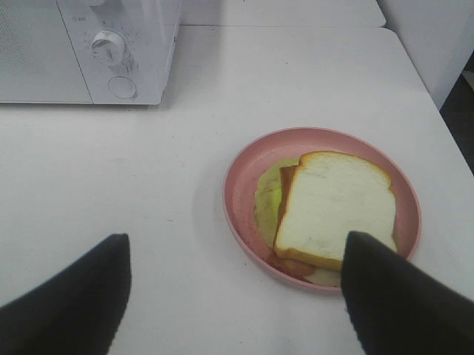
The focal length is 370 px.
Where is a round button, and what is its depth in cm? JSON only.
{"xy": [122, 86], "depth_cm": 48.9}
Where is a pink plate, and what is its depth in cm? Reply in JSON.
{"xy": [293, 142], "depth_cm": 46.6}
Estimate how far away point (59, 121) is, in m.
0.51
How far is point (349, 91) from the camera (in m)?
0.56
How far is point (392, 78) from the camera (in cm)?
58.7
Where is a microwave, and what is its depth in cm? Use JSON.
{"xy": [69, 51], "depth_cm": 45.1}
